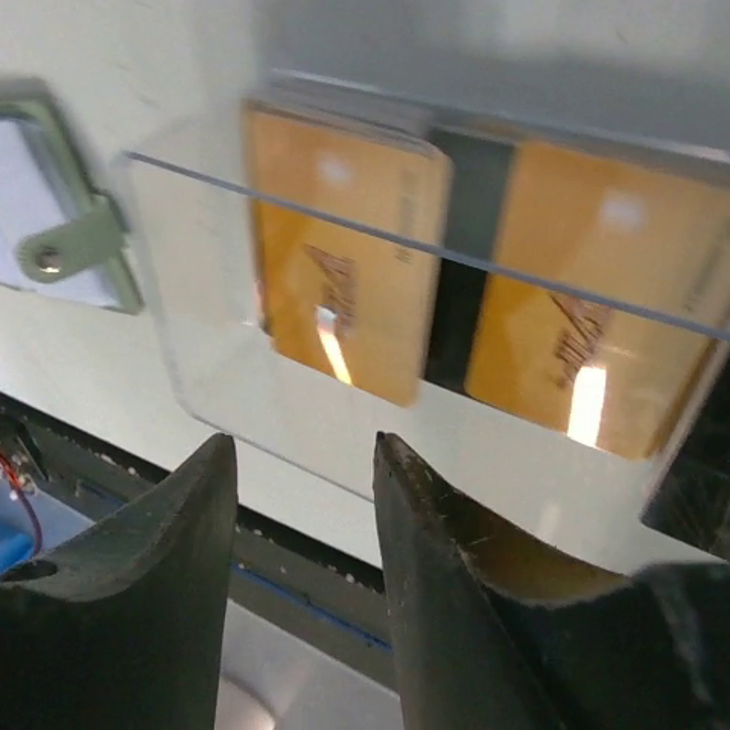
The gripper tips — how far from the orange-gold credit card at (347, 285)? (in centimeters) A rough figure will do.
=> About 6 cm.
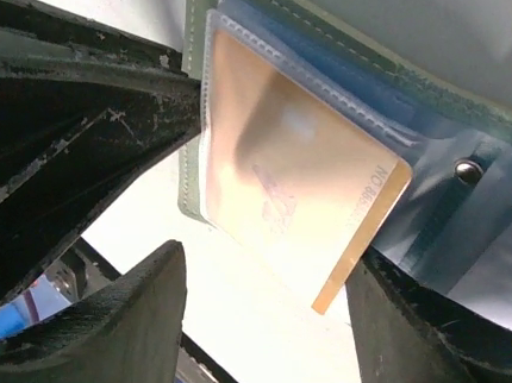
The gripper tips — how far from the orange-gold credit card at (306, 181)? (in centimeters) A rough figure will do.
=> About 3 cm.
